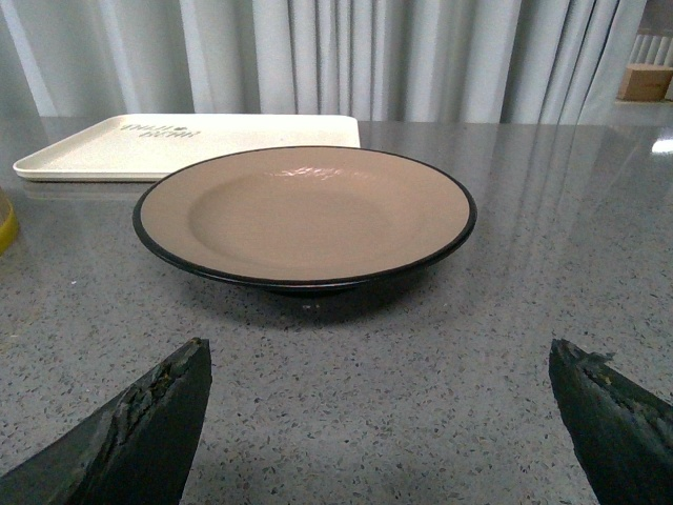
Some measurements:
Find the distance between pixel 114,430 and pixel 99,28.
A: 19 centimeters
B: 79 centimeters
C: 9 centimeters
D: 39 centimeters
B
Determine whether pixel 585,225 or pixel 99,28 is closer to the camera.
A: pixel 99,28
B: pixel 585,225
B
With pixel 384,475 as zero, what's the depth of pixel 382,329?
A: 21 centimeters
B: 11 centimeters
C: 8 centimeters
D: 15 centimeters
C
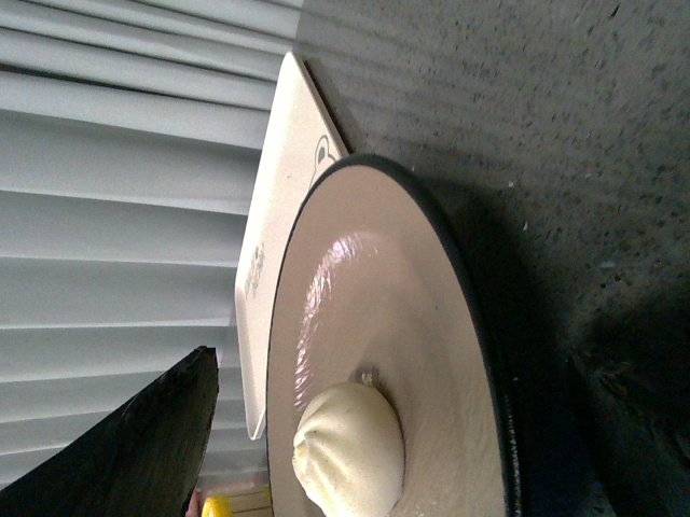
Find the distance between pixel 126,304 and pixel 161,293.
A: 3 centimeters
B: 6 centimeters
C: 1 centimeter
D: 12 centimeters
B
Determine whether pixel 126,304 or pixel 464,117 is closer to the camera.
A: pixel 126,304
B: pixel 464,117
B
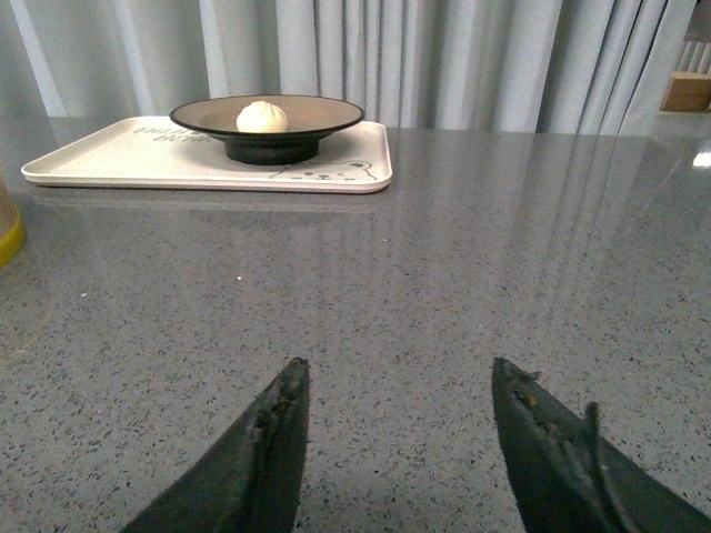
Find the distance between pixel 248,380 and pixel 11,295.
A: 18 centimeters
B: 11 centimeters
A
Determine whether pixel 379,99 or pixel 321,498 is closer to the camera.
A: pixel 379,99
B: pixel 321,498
B
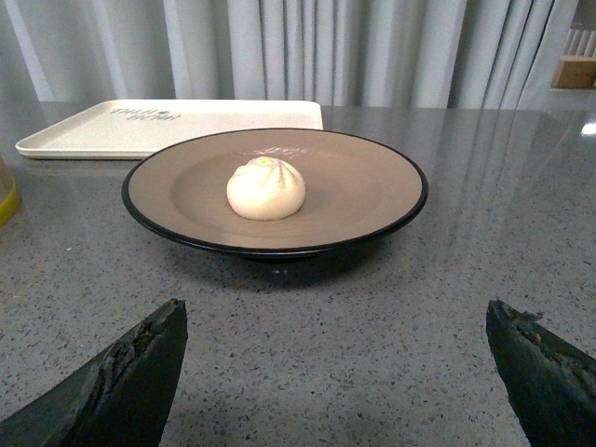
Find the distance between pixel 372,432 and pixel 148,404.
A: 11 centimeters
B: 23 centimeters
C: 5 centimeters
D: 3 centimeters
A
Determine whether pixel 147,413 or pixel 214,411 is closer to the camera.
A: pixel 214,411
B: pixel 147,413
B
